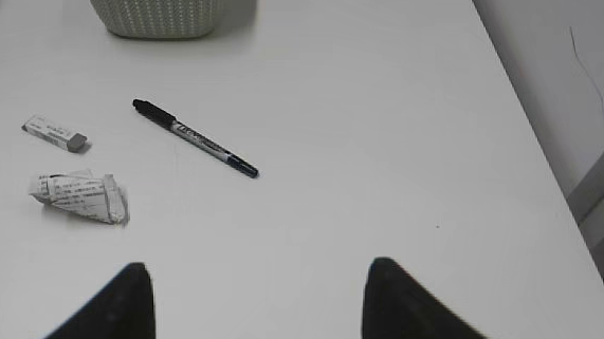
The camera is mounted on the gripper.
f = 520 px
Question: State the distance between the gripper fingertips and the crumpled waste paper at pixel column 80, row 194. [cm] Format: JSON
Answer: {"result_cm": 29.8}

